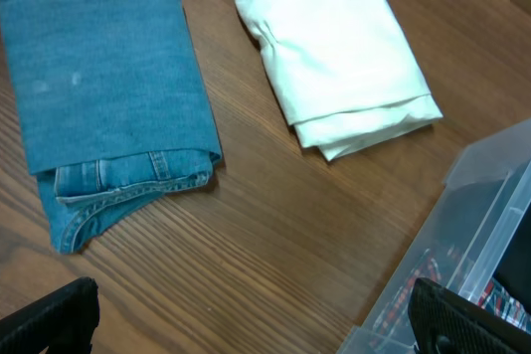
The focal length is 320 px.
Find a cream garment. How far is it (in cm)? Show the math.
Pixel: (345, 74)
Opposite edges: (273, 88), (401, 31)
Span in the image = √((401 - 273)² + (88 - 31)²) = 140 px
True span ≈ 16.6 cm
Depth = focal length · true span / span in the image = 320 · 16.6 / 140 = 37.9 cm
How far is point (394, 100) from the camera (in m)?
0.36
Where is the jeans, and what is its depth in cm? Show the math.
Pixel: (119, 135)
Opposite edges: (21, 129), (203, 87)
Span in the image = √((203 - 21)² + (129 - 87)²) = 187 px
True span ≈ 17.3 cm
Depth = focal length · true span / span in the image = 320 · 17.3 / 187 = 29.6 cm
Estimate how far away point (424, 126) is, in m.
0.41
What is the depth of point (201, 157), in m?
0.31
